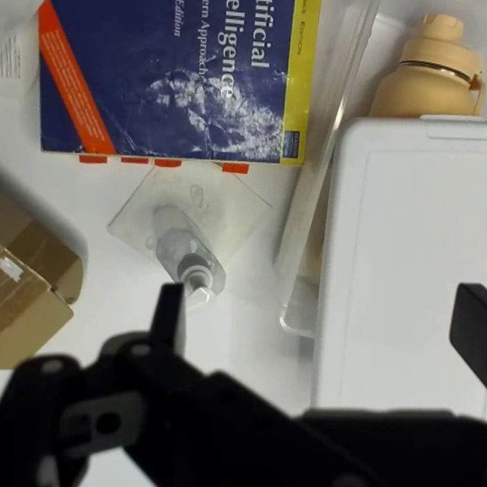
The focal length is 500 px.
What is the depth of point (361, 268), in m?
0.432
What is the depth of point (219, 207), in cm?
52.6
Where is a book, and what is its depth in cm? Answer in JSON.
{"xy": [176, 75], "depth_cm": 44.3}
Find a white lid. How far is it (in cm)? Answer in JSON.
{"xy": [440, 187], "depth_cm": 42.4}
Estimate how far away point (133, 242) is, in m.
0.520
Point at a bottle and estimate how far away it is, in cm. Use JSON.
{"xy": [184, 256], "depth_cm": 41.6}
